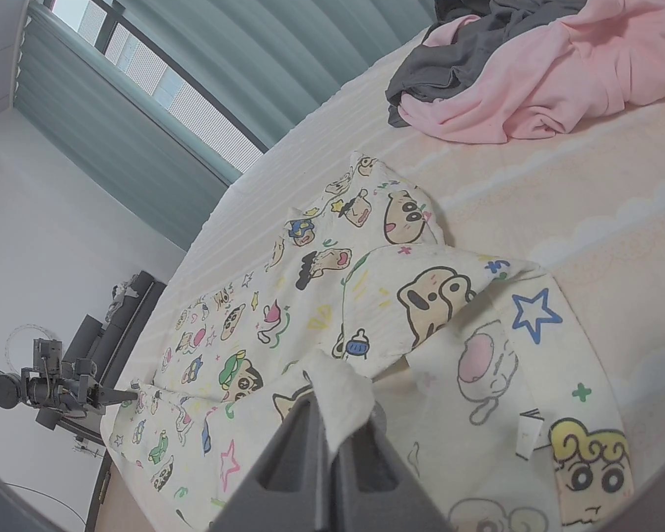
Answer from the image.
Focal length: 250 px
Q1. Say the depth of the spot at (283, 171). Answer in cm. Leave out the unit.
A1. 66.9

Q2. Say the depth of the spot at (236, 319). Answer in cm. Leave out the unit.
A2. 31.6

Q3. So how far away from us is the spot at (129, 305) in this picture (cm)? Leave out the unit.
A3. 186.5

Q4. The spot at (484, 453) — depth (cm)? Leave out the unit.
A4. 8.4

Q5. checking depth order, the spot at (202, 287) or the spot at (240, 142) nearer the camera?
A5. spot at (202, 287)

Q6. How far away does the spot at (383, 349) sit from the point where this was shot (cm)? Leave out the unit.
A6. 13.9

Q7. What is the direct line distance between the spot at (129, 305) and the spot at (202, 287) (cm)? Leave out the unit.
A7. 203.3

